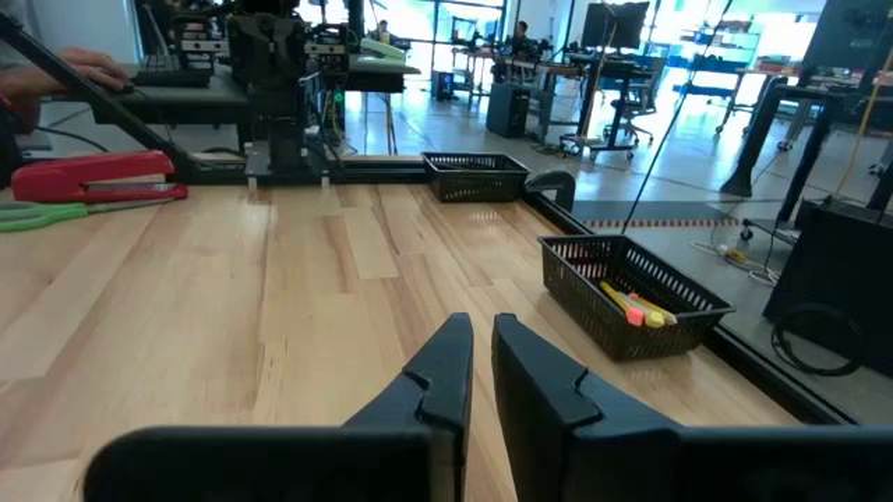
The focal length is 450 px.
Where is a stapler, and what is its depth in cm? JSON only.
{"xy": [66, 180], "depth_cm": 55.1}
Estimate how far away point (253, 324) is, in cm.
38.4
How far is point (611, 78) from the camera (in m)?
4.219
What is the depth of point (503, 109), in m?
4.568
